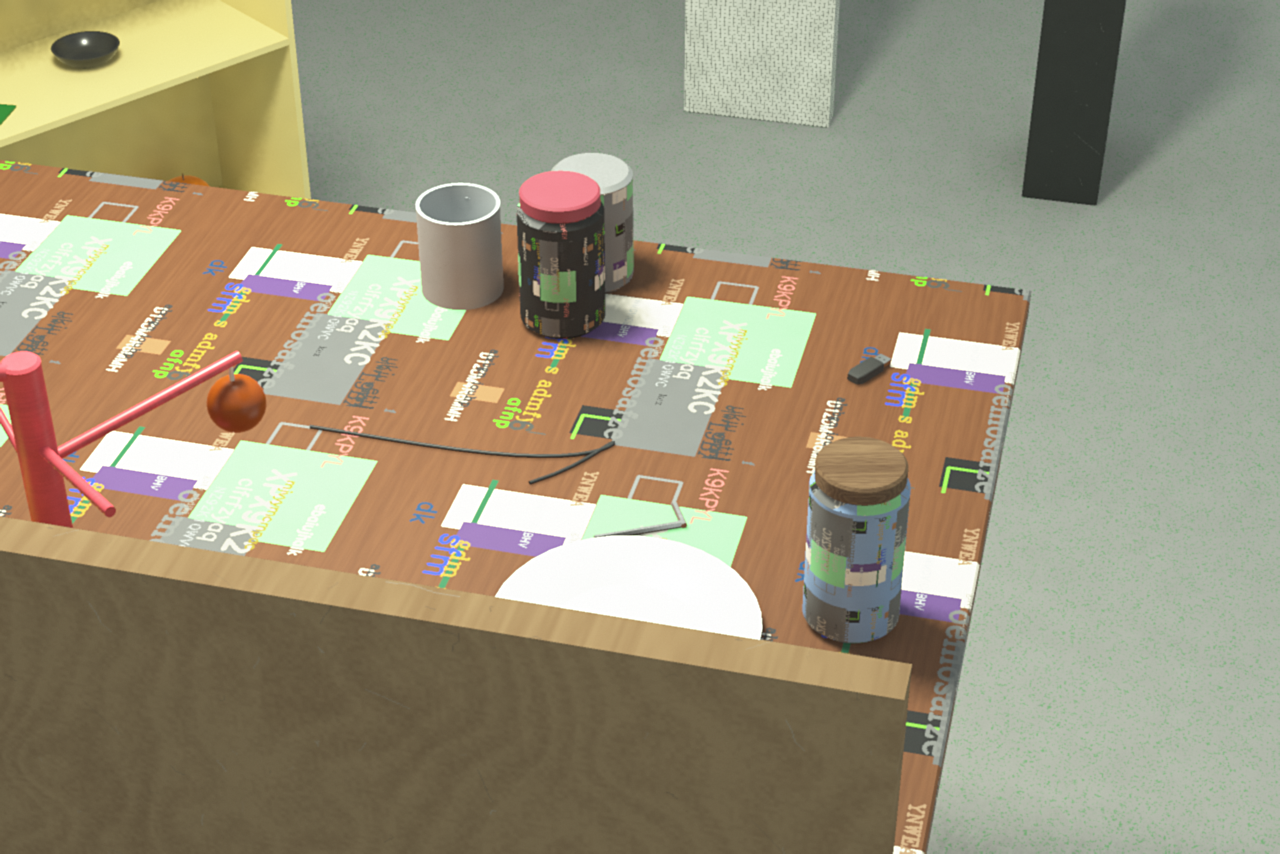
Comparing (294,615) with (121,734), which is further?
(121,734)

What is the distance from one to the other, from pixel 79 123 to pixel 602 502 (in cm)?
158.3

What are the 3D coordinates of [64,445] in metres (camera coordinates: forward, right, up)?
(1.483, -0.396, -0.013)

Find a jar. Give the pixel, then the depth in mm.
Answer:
[561, 254], 1836 mm

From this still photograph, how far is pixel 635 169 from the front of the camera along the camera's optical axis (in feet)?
12.932

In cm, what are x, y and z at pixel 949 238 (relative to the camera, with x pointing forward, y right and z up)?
(373.9, 53.7, 32.7)

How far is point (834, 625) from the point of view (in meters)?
1.550

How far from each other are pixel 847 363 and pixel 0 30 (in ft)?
4.947

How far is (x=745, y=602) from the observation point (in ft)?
5.174

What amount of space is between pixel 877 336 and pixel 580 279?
268 millimetres

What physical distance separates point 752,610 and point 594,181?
46.4cm

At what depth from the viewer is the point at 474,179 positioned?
153.98 inches

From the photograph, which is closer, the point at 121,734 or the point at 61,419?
the point at 121,734

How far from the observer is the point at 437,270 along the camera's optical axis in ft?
6.278

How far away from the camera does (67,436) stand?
177.4cm

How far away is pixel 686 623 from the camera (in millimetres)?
1575

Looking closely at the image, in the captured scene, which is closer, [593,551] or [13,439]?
[13,439]

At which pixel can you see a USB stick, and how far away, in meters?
(868, 369), 1.837 meters

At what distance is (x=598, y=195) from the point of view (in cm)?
183.7
